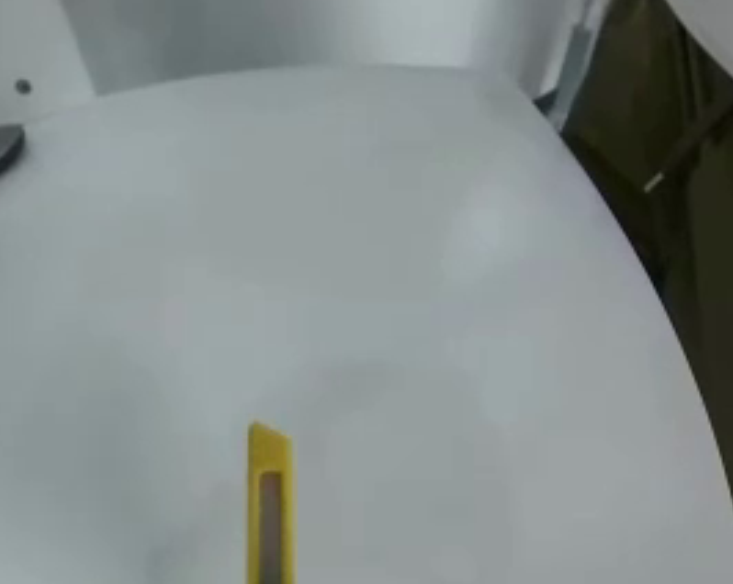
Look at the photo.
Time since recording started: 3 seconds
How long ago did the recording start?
3 seconds ago

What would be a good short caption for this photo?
A slim yellow tool-like object over a pale, curved surface.

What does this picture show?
A slim yellow object with a slanted tip and a darker strip down its middle reaches over a smooth, pale grey surface with a curved edge, with a dark brownish area to the right.

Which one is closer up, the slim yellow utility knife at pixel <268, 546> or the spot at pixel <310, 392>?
slim yellow utility knife at pixel <268, 546>

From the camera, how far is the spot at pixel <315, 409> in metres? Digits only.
0.16

